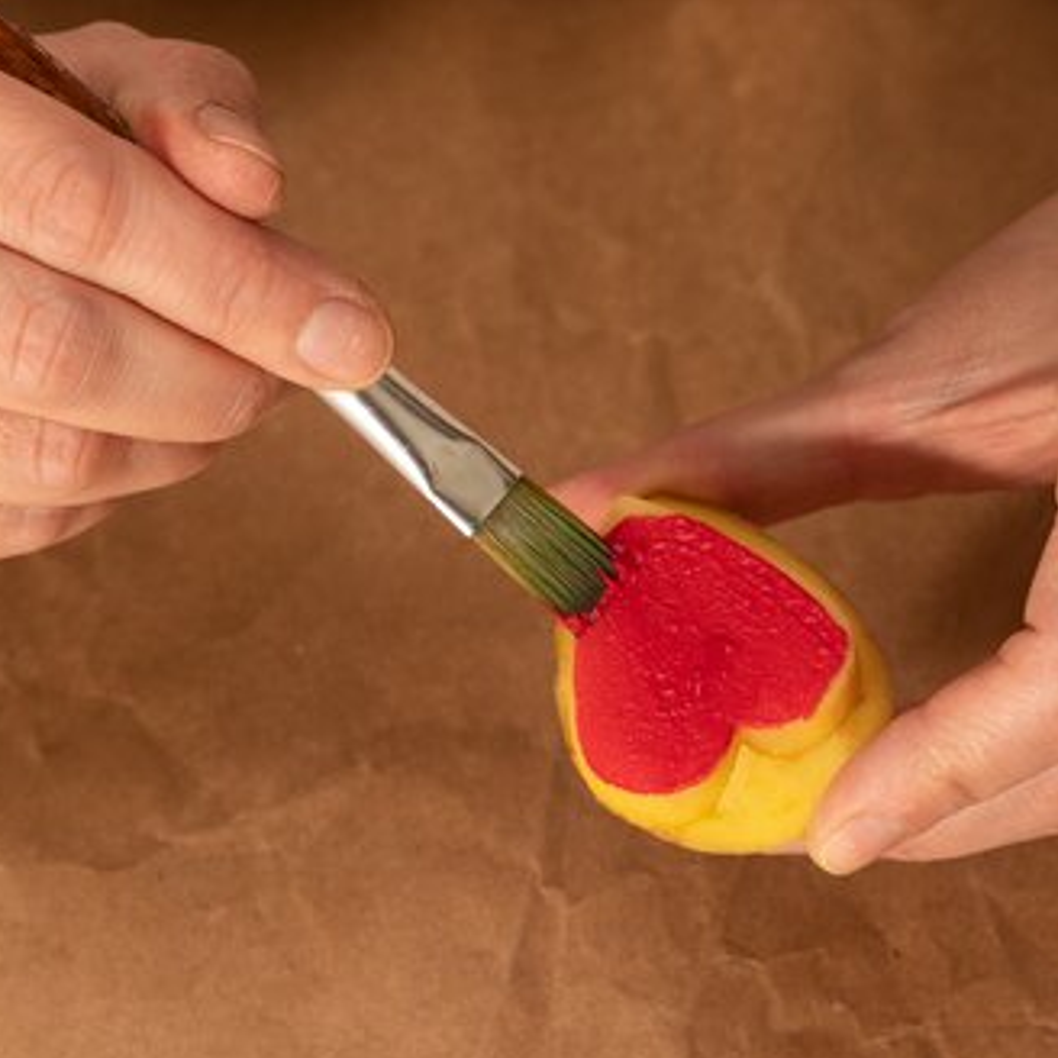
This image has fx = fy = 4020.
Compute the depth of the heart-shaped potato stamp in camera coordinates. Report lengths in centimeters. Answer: 54.8 cm
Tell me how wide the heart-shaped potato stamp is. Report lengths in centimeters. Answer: 4.4 cm
